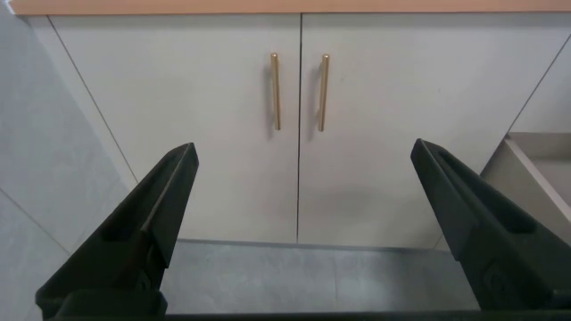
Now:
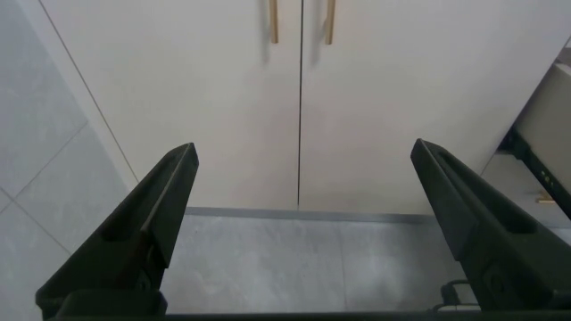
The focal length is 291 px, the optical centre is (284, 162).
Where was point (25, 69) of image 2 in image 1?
[75, 144]
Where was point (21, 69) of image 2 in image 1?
[73, 144]
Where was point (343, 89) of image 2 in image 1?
[334, 157]
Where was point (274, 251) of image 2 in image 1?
[276, 278]
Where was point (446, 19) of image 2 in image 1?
[416, 110]
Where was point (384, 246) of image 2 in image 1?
[373, 274]
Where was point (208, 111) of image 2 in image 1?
[221, 170]
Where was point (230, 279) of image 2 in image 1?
[237, 303]
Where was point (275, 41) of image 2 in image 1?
[278, 128]
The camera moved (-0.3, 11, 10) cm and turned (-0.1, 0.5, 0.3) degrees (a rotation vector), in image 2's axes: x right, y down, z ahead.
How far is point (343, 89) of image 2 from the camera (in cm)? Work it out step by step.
Same point in image 1: (334, 157)
Lens distortion: small
Without the rotation = (334, 157) rotated by (0.1, -0.5, -0.3) degrees = (331, 156)
Parallax in y = 156 - 89 = 67 px
Pixels from centre = 156 - 162 = -6 px
Depth = (focal length · move down - pixels from centre · move ahead) / parallax = (291 · 11 - (-6) · 10) / 67 = (3201 - (-60)) / 67 = 3261 / 67 = 48.7 cm
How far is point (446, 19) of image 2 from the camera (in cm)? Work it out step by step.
Same point in image 1: (416, 110)
Lens distortion: small
Without the rotation = (416, 110) rotated by (0.1, -0.5, -0.3) degrees = (413, 109)
Parallax in y = 109 - 19 = 90 px
Pixels from centre = 109 - 162 = -53 px
Depth = (focal length · move down - pixels from centre · move ahead) / parallax = (291 · 11 - (-53) · 10) / 90 = (3201 - (-530)) / 90 = 3731 / 90 = 41.5 cm
